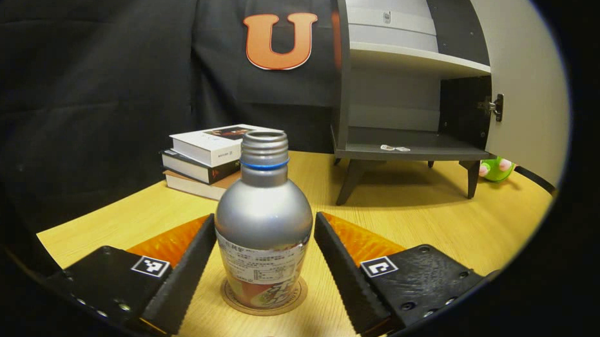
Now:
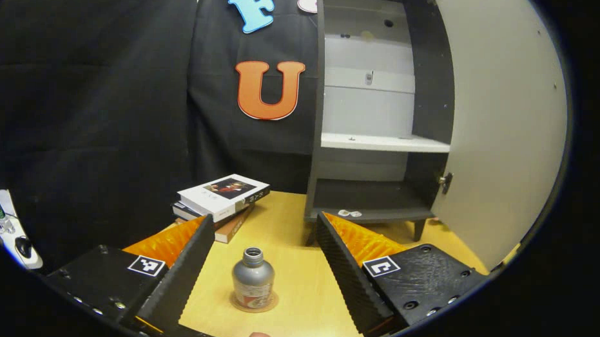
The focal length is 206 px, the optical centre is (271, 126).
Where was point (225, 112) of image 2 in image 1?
[233, 65]
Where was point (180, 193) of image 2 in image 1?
[173, 137]
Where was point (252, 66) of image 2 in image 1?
[261, 19]
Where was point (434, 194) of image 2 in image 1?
[485, 127]
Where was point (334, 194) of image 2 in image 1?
[370, 135]
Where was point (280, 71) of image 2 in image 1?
[290, 22]
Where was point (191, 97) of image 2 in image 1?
[196, 52]
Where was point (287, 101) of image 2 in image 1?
[300, 49]
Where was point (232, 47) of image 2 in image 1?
[239, 6]
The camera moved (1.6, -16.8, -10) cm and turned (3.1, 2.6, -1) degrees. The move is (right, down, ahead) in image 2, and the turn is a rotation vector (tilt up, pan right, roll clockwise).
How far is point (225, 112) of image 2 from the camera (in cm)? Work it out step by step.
Same point in image 1: (233, 65)
Lens distortion: too large to triangulate
Depth ≈ 90.2 cm
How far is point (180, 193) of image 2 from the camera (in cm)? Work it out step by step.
Same point in image 1: (173, 137)
Lens distortion: too large to triangulate
Depth ≈ 51.8 cm
